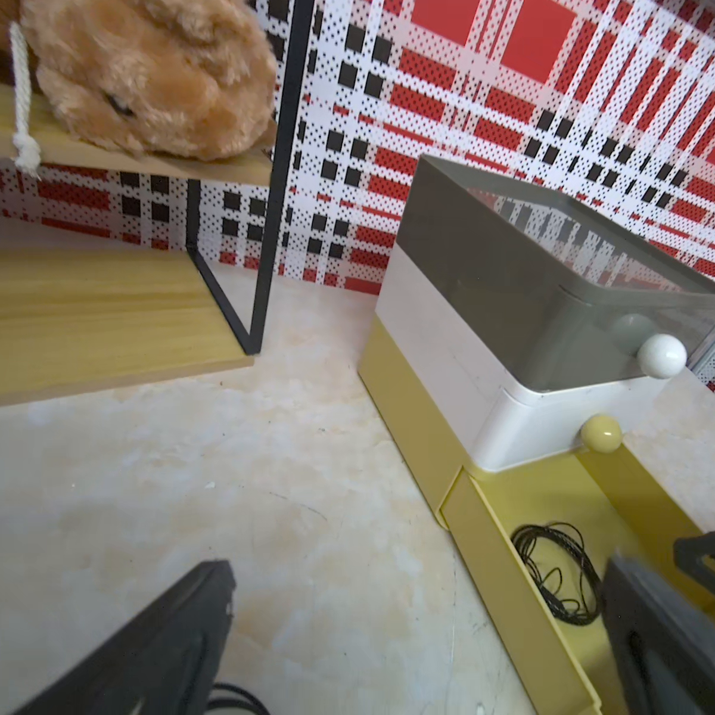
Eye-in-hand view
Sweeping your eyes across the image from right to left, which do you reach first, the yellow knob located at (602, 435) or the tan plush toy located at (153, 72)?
the yellow knob
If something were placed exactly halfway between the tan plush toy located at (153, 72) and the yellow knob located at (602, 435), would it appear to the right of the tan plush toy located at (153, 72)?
yes
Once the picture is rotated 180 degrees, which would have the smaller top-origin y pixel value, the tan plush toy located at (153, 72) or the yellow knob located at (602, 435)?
the yellow knob
